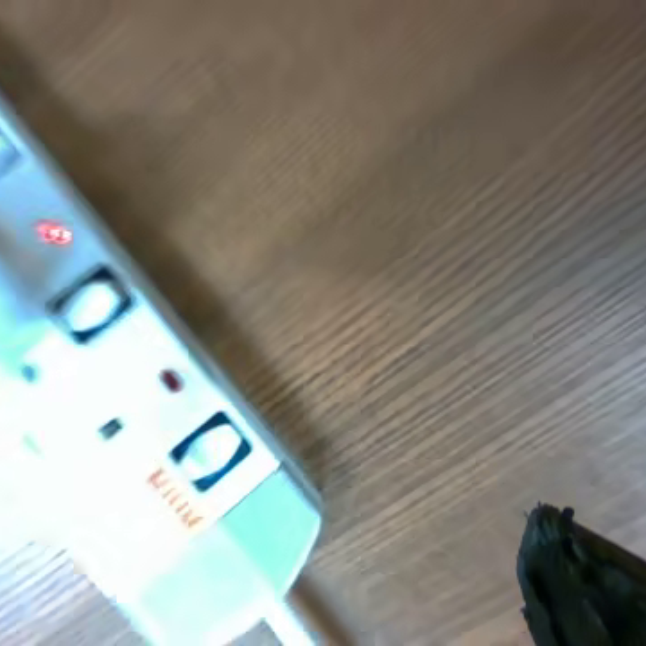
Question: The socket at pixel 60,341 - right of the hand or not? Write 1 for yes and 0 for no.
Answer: 0

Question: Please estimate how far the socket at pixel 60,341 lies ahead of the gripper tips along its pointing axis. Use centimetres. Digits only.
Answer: 8

